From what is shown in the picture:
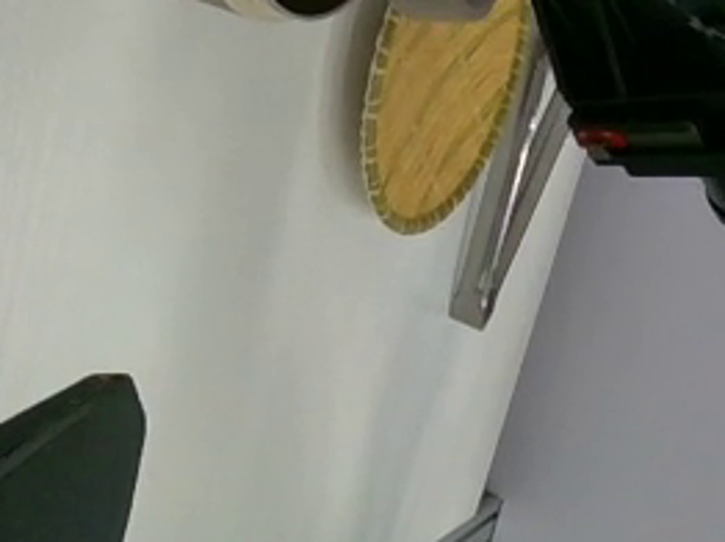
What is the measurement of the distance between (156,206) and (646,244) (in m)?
0.60

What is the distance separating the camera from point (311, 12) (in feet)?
1.20

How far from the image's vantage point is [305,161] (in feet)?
1.64

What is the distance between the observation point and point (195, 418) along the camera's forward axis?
19.38 inches

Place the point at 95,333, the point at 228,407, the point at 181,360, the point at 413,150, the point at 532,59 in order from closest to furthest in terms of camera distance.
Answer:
1. the point at 95,333
2. the point at 181,360
3. the point at 228,407
4. the point at 413,150
5. the point at 532,59

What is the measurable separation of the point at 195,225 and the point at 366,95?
0.340ft

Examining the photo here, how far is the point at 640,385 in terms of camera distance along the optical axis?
3.050 feet

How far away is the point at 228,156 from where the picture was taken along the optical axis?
445 millimetres

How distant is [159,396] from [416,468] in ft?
1.14

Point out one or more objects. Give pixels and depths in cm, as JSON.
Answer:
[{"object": "yellow woven plate", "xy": [435, 106], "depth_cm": 58.4}]

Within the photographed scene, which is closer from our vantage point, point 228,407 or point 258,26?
point 258,26

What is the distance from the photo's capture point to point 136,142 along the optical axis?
394 mm

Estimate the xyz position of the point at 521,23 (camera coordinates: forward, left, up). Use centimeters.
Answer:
(61.8, -9.2, 14.3)

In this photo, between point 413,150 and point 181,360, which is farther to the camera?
point 413,150

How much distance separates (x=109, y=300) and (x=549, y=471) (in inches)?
25.51

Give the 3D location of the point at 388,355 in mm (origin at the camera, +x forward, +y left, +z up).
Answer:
(658, -17, -51)

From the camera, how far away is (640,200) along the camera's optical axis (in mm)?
918

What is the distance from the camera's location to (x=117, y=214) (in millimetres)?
398
